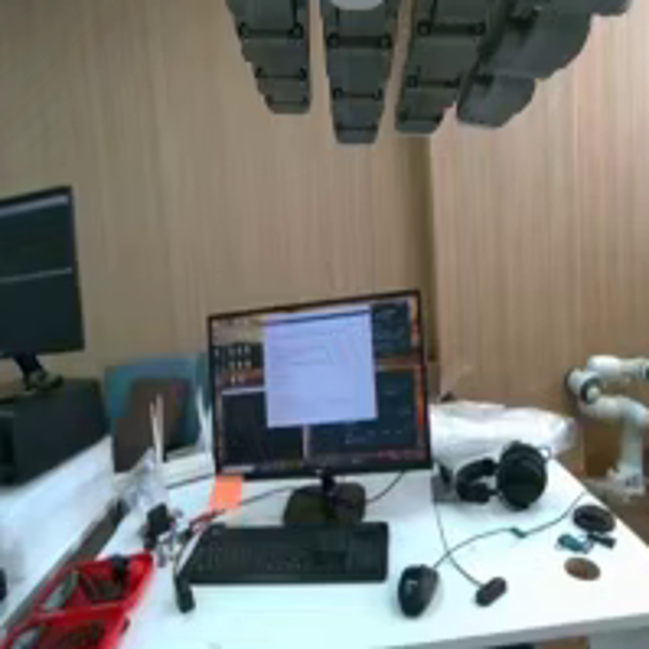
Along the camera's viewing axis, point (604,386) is 255cm out.
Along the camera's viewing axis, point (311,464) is 110cm out.
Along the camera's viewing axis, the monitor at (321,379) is 110cm out.
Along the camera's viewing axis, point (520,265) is 251cm out.
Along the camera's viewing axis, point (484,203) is 249cm out.
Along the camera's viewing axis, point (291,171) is 269cm out.
